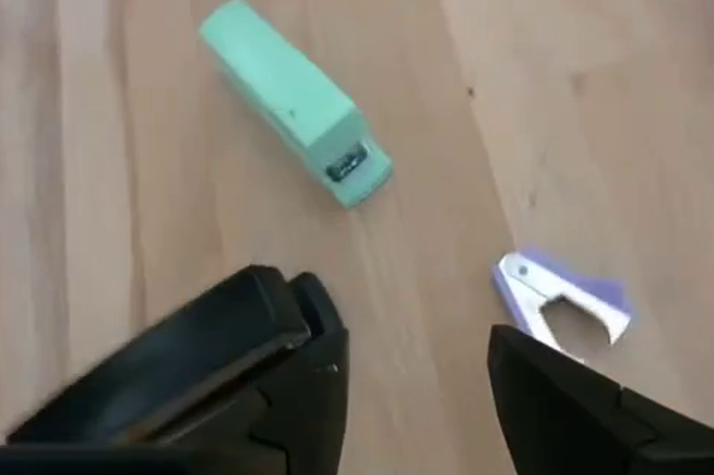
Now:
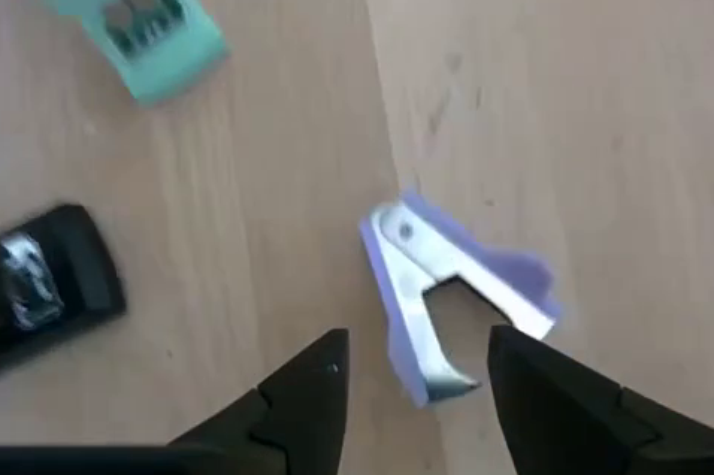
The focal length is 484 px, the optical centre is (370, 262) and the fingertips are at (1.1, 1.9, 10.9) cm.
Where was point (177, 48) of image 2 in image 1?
[365, 173]
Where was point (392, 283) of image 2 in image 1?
[518, 303]
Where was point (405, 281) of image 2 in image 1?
[527, 302]
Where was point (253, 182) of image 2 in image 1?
[418, 249]
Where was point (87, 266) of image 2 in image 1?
[322, 308]
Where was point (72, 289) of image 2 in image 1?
[316, 321]
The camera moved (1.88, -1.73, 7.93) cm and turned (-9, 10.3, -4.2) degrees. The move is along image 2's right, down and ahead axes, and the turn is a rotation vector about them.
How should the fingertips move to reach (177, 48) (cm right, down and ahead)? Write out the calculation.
Match in image 1: (365, 173)
Lens distortion: small
Without the rotation = (365, 173) rotated by (9, -10.3, 4.2) degrees = (285, 85)
Parallax in x = 285 - 177 = 108 px
Pixels from centre = 285 - 370 = -85 px
Depth = (focal length × move right - pixels from centre × move ahead) / parallax = (484 × 1.88 - (-85) × 7.93) / 108 = (909.92 - (-674.05)) / 108 = 1583.97 / 108 = 14.7 cm
Right of the camera = (x - centre x) × depth / focal length = (177 - 370) × 14.7 / 484 = -5.9 cm
Down from the camera = (y - centre y) × depth / focal length = (48 - 262) × 14.7 / 484 = -6.5 cm
Offset = (right, down, depth) - fingertips = (-5.9, -6.5, 14.7) - (1.1, 1.9, 10.9) = (-7.0, -8.4, 3.8) cm
Between the fingers? no
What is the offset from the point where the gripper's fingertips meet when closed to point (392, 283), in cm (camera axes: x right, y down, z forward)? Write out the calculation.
Match in image 1: (518, 303)
Lens distortion: small
Without the rotation = (518, 303) rotated by (9, -10.3, 4.2) degrees = (426, 234)
Parallax in y = 234 - 283 = -49 px
Pixels from centre = 234 - 262 = -28 px
Depth = (focal length × move down - pixels from centre × move ahead) / parallax = (484 × (-1.73) - (-28) × 7.93) / (-49) = (-837.32 - (-222.04)) / (-49) = -615.28 / (-49) = 12.6 cm
Right of the camera = (x - centre x) × depth / focal length = (392 - 370) × 12.6 / 484 = 0.6 cm
Down from the camera = (y - centre y) × depth / focal length = (283 - 262) × 12.6 / 484 = 0.5 cm
Offset = (right, down, depth) - fingertips = (0.6, 0.5, 12.6) - (1.1, 1.9, 10.9) = (-0.5, -1.4, 1.7) cm
Between the fingers? no
